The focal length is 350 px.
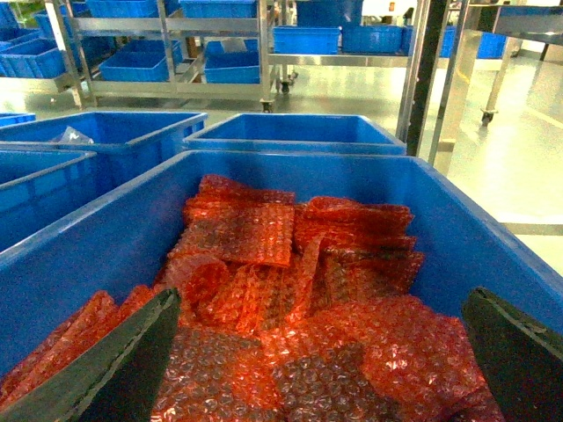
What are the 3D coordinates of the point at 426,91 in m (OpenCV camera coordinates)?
(0.298, -0.272, 0.755)

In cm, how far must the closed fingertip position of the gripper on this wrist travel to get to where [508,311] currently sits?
4.9

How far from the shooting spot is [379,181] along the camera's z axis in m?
0.535

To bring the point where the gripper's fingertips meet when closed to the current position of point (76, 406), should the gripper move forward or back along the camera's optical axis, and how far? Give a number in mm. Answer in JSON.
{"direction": "back", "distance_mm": 42}

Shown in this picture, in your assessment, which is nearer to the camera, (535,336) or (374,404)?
(535,336)

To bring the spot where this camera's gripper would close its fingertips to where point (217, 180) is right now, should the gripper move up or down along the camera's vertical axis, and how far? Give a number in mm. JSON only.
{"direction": "up", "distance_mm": 77}

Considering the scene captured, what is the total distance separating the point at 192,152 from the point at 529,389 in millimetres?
510

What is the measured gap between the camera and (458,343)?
0.244m

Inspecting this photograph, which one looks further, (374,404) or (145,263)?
(145,263)

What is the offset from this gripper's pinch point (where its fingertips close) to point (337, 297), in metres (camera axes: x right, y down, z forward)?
(0.042, 0.058, 0.258)

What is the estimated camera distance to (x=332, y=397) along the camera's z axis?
0.219 meters

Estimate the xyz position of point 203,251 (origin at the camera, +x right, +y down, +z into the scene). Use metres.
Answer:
(-0.093, 0.037, 0.394)

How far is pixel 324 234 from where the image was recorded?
410 mm

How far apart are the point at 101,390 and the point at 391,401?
0.650 feet

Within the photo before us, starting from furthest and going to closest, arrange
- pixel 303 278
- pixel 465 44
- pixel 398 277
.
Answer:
pixel 465 44 → pixel 398 277 → pixel 303 278

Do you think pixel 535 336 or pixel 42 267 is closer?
pixel 535 336

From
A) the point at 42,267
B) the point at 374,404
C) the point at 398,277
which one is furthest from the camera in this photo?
the point at 398,277

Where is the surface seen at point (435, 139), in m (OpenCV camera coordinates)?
(0.341, -0.182, 0.809)

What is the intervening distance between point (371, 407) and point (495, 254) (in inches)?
6.14

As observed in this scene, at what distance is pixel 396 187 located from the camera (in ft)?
1.749

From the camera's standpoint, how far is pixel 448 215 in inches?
14.69

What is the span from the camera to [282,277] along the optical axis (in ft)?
1.223

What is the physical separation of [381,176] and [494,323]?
46.1 cm

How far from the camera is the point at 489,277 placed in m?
0.281

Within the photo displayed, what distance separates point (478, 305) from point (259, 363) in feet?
0.615

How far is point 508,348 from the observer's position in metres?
0.084

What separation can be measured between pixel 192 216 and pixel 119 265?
0.153m
